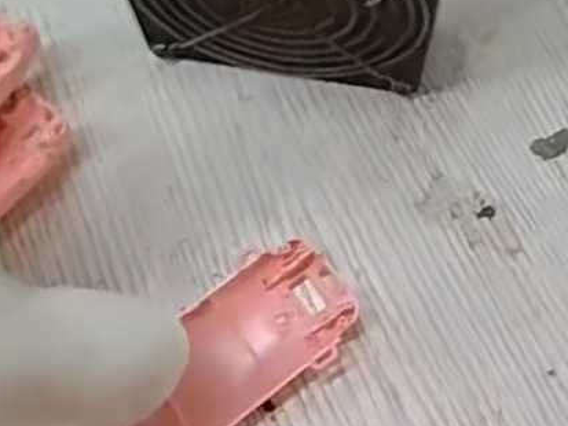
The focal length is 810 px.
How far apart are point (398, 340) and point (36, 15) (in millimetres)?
217

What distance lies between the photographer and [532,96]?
34.5 centimetres

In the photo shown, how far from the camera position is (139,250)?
1.111 feet

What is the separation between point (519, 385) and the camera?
310 mm

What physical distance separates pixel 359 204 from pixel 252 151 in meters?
0.052

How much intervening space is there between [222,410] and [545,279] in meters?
0.136

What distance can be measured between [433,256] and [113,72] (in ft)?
0.532

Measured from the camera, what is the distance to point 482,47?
353mm

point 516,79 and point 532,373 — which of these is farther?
point 516,79

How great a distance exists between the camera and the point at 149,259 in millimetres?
337

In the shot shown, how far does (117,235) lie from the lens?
1.123 ft

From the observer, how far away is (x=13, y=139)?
35.1cm

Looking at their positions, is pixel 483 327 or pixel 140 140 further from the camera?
pixel 140 140

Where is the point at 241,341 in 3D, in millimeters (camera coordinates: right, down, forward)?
(-16, 49, 318)

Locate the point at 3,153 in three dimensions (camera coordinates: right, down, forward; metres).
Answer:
(-0.117, -0.026, 0.348)

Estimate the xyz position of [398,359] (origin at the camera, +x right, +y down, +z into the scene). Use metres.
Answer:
(0.045, 0.056, 0.316)

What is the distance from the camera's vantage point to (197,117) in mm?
355

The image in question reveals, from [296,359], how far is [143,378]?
0.300 feet

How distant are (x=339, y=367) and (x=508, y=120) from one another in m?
0.128

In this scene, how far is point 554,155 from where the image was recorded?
13.26 inches
